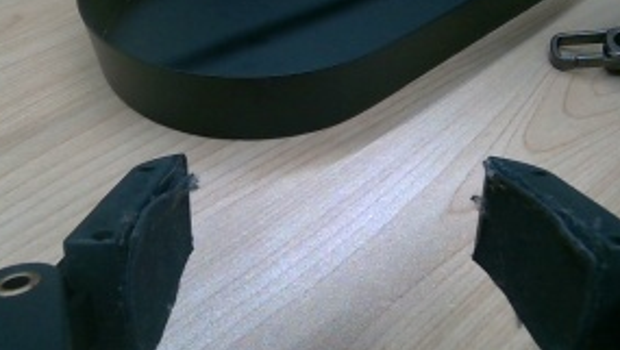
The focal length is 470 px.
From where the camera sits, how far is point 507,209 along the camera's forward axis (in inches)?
3.52

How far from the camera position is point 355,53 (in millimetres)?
218

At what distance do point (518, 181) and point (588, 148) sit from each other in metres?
0.118

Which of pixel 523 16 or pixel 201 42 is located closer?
pixel 201 42

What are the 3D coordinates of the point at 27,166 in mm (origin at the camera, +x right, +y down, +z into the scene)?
(-106, -3, 171)

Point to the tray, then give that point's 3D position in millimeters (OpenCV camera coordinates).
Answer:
(264, 105), at (-17, -25, 170)

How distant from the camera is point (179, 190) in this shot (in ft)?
0.298

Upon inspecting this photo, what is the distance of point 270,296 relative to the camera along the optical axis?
14.2 centimetres

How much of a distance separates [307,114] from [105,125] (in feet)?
0.269

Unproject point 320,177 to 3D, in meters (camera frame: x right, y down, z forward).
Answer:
(0.004, 0.001, 0.172)

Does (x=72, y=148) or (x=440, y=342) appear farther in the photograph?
(x=72, y=148)

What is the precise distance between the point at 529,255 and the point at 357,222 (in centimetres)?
7.9

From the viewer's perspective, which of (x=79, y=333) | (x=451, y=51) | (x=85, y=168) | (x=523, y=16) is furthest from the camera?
(x=523, y=16)

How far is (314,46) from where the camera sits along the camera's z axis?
22.0cm

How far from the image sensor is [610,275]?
0.221 ft

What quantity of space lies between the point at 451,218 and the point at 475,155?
0.032 metres

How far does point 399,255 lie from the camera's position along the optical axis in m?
0.152

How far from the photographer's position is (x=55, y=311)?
6.0 cm
